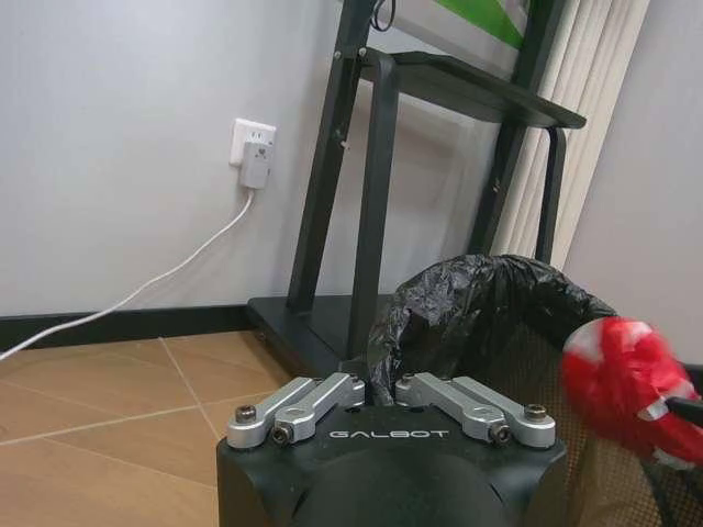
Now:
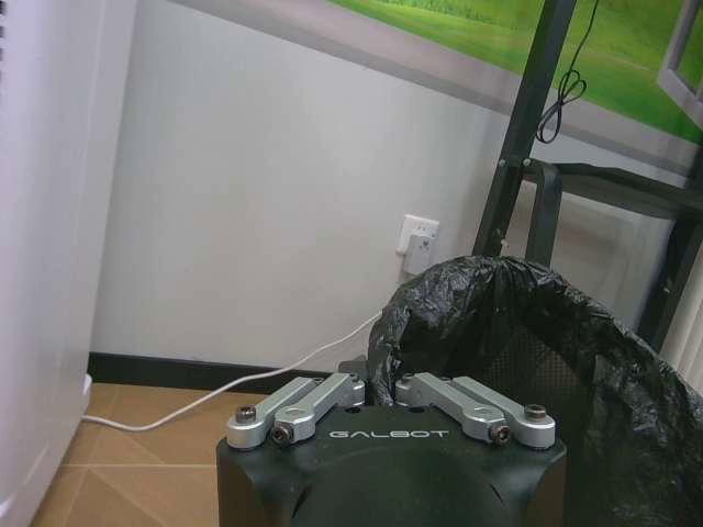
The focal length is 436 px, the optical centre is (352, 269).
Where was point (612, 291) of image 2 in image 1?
[450, 195]
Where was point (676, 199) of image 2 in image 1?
[505, 95]
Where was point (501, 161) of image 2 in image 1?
[336, 53]
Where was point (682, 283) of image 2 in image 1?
[507, 183]
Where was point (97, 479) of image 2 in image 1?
out of view
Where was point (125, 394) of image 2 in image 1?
out of view
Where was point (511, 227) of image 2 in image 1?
[353, 133]
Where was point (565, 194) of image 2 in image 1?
[401, 95]
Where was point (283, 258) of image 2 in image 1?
[82, 177]
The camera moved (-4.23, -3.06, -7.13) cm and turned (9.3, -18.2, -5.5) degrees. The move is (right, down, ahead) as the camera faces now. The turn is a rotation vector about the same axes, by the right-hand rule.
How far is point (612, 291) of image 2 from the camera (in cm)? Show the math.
Match in image 1: (450, 195)
Lens distortion: small
Corrected for the turn = (450, 195) rotated by (-9.3, 18.2, 5.5) degrees = (614, 280)
Shift in y = 280 − 291 = -11 px
Pixels from centre = 280 − 269 = 11 px
Depth = (focal length × move down − pixels from centre × move ahead) ÷ shift = (436 × (-3.06) − 11 × (-7.13)) ÷ (-11) = (-1334.16 − (-78.43)) ÷ (-11) = -1255.73 ÷ (-11) = 114.2 cm
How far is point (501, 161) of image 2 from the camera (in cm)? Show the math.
Match in image 1: (336, 53)
Lens distortion: small
Corrected for the turn = (336, 53) rotated by (-9.3, 18.2, 5.5) degrees = (492, 134)
Shift in y = 134 − 161 = -27 px
Pixels from centre = 134 − 269 = -135 px
Depth = (focal length × move down − pixels from centre × move ahead) ÷ shift = (436 × (-3.06) − (-135) × (-7.13)) ÷ (-27) = (-1334.16 − 962.55) ÷ (-27) = -2296.71 ÷ (-27) = 85.1 cm
